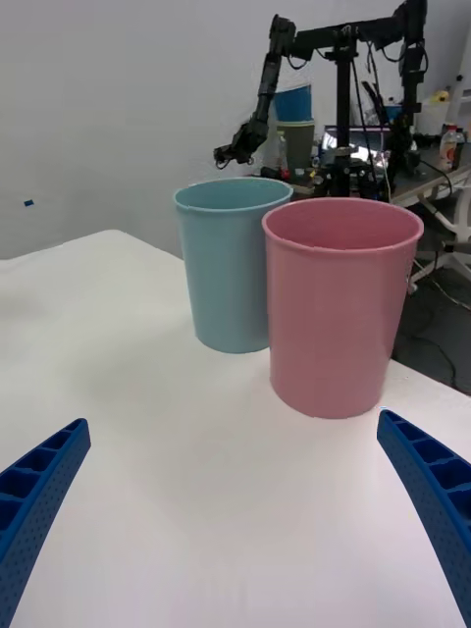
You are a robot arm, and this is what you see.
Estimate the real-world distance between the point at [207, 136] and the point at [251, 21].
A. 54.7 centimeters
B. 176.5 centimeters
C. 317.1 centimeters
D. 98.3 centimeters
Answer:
A. 54.7 centimeters
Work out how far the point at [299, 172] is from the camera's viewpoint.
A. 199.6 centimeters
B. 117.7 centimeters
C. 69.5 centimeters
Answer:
A. 199.6 centimeters
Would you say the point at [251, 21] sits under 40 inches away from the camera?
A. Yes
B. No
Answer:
B. No
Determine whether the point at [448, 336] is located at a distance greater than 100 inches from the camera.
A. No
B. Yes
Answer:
A. No
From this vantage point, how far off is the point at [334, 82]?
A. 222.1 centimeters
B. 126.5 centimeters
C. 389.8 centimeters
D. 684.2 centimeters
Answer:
A. 222.1 centimeters
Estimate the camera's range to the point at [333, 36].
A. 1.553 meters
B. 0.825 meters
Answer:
B. 0.825 meters
